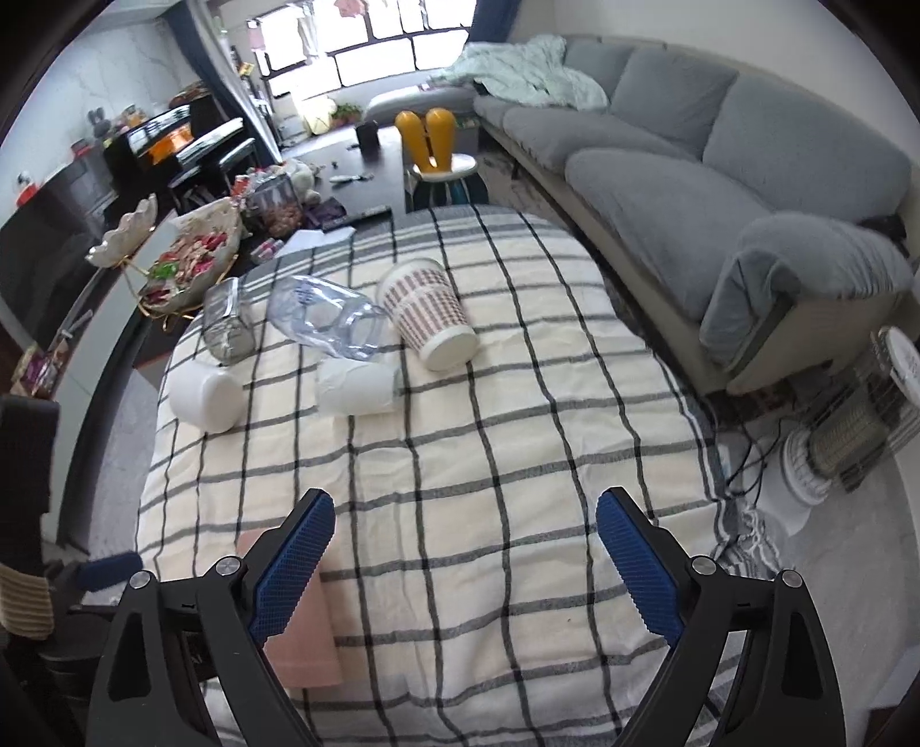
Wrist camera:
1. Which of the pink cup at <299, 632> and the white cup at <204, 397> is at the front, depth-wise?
Closer: the pink cup
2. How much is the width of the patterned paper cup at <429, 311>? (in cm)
Something like 5.7 centimetres.
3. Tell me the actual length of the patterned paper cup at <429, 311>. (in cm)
Estimated 11.0 centimetres.
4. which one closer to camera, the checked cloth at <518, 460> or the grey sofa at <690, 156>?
It looks like the checked cloth is nearer.
